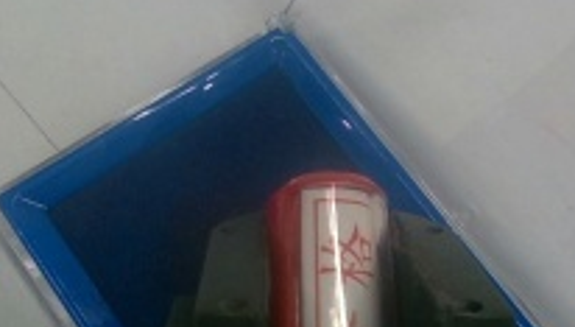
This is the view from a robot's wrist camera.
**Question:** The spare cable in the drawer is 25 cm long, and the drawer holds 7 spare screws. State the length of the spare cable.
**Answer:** The spare cable is 25 cm long.

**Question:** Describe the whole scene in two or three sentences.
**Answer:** A dark gripper holds a red, rounded object with a white label near the bottom of the view. Behind it is a blue, square-cornered item with a darker middle and a shiny, clear-looking edge. It rests on a pale surface with a few thin lines.

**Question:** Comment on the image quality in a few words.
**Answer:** Soft, grainy and slightly blurry.

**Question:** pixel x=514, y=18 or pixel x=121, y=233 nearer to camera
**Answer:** Pixel x=121, y=233 is the nearer one.

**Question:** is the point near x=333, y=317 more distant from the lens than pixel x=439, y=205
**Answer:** no

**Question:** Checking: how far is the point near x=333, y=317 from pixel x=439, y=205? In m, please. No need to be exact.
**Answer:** Roughly 0.08 m.

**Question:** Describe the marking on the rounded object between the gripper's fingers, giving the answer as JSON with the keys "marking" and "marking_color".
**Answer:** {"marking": "Chinese character writing with a thin line border", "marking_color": "red"}

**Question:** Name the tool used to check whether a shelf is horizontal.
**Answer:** A spirit level.

